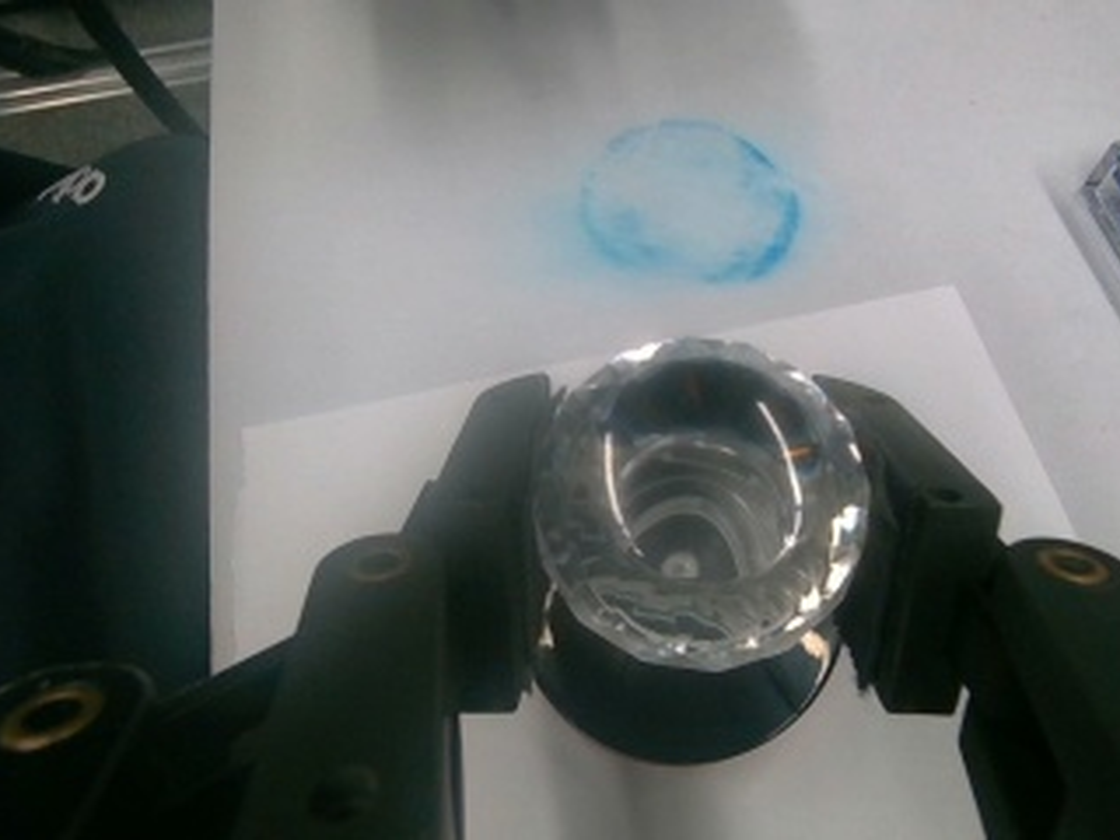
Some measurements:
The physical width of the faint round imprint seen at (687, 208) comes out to 5 centimeters.
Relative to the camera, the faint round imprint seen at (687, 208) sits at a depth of 17 centimeters.
